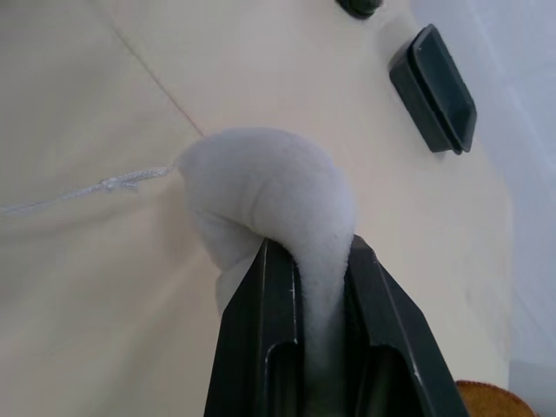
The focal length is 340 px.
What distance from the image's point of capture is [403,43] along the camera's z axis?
18.00 inches

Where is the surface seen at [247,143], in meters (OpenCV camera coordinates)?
(-0.008, -0.017, 0.095)

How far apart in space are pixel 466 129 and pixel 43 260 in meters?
0.471

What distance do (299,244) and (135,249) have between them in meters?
0.084

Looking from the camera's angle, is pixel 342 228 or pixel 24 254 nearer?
pixel 342 228

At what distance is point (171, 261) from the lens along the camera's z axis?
137mm

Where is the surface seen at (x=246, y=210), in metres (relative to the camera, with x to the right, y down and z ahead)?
(-0.008, 0.001, 0.087)

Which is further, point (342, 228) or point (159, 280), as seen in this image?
point (159, 280)

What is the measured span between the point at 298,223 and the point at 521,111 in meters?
0.694

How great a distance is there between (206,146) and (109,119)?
5.6 centimetres

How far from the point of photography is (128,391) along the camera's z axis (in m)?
0.116

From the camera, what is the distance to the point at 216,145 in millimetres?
109

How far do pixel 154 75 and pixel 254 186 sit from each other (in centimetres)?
11.6

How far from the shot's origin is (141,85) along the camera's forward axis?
160 mm

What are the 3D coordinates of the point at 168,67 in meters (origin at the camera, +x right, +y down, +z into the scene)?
(-0.055, -0.071, 0.175)

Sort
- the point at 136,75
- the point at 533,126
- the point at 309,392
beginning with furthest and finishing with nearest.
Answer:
1. the point at 533,126
2. the point at 136,75
3. the point at 309,392

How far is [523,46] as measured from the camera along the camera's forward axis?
53.9 centimetres

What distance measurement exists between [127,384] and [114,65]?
13.1 cm

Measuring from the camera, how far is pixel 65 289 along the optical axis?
0.114 metres

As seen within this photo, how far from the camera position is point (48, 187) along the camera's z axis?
11.9cm

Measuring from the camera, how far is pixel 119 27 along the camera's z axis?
0.161 metres

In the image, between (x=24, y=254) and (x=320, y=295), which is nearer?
(x=320, y=295)

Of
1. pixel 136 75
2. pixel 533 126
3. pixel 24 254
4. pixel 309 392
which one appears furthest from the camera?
pixel 533 126
